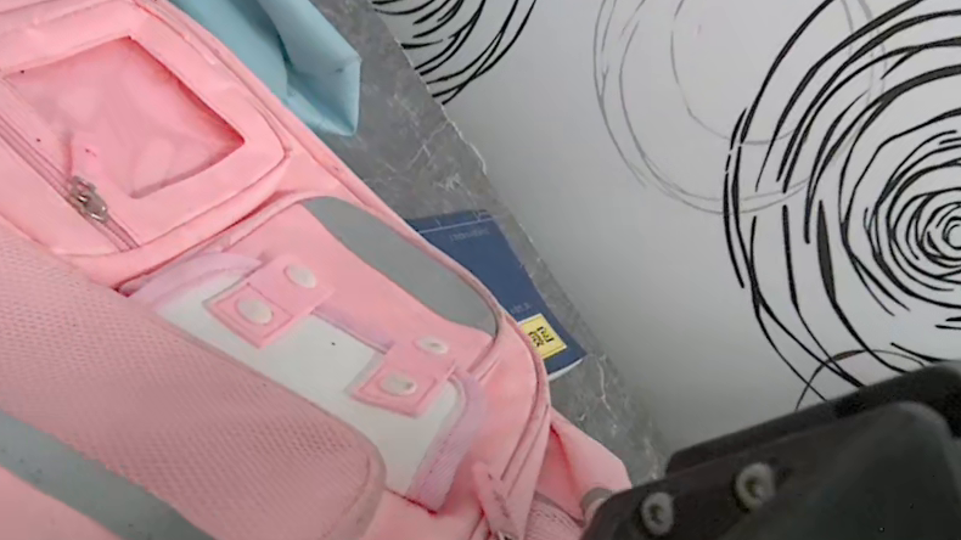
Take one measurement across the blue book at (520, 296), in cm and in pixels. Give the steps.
Actual span ≈ 14.1 cm
Edge pixels: (445, 214), (579, 361)
Apparent span = sqrt((579 - 445)^2 + (361 - 214)^2) = 199 px
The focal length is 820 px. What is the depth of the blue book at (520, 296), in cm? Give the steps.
Distance from the camera = focal length * actual span / apparent span = 820 * 14.1 / 199 = 58.1 cm
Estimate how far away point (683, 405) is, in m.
0.691
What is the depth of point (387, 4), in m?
0.721
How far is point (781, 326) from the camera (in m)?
0.633
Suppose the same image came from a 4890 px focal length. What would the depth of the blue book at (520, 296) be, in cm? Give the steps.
Distance from the camera = focal length * actual span / apparent span = 4890 * 14.1 / 199 = 346.5 cm
